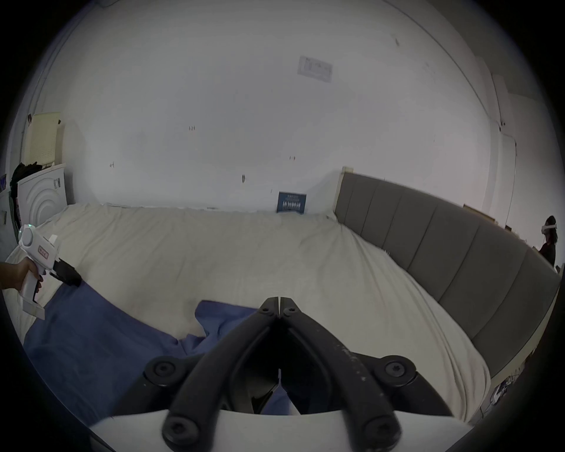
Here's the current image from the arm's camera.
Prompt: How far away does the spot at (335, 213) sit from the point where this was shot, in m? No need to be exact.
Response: Its depth is about 0.98 metres.

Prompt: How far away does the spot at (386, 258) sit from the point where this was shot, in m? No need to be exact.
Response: Its depth is about 0.51 metres.

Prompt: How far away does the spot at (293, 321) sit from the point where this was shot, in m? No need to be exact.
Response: Its depth is about 0.08 metres.

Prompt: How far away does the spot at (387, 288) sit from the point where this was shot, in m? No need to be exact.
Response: Its depth is about 0.39 metres.

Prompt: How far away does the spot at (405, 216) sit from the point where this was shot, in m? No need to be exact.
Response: Its depth is about 0.48 metres.

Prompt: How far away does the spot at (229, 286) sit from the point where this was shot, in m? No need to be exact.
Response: Its depth is about 0.37 metres.

